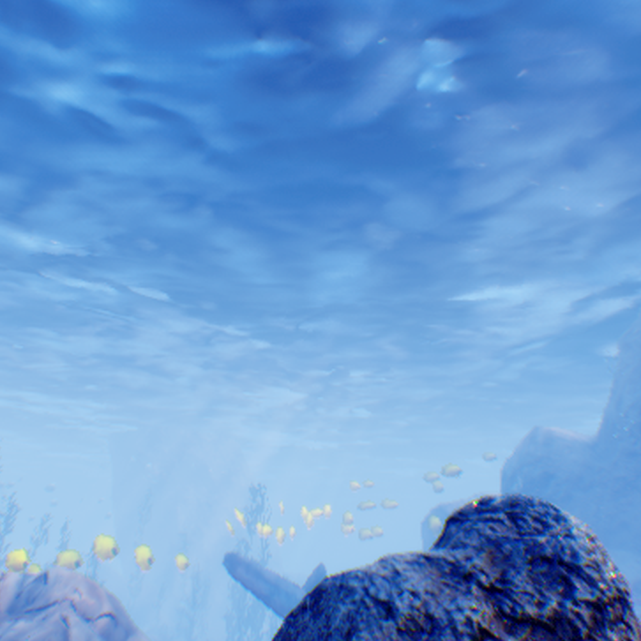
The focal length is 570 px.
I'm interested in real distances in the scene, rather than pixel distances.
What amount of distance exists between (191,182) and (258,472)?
62.8m

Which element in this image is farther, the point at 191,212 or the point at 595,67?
the point at 191,212

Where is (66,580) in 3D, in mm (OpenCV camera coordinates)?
(-4072, 4065, 9335)

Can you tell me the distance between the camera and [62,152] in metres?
12.7

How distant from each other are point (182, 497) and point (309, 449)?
14937 millimetres

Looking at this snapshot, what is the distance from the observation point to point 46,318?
23063 mm

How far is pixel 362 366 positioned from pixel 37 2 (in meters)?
22.3

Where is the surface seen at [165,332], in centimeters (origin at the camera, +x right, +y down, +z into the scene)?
(-680, 41, 2448)

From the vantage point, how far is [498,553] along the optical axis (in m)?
2.32

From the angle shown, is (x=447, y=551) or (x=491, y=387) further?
(x=491, y=387)

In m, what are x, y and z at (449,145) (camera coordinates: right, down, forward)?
(2.87, -3.98, 12.45)

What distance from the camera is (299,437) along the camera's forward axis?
48153mm

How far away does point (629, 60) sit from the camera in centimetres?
1014

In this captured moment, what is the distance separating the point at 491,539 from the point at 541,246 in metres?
15.9

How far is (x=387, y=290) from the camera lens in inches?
786

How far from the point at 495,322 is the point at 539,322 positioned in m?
1.69

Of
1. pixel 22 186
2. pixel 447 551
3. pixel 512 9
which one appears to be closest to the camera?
pixel 447 551

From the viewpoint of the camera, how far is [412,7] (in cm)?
904

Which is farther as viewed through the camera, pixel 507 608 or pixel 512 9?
pixel 512 9

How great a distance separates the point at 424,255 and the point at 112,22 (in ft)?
36.4

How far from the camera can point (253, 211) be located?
1509 centimetres

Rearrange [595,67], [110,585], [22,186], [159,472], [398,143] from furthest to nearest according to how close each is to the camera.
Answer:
[159,472] > [110,585] > [22,186] > [398,143] > [595,67]

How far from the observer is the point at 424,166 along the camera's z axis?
1319cm
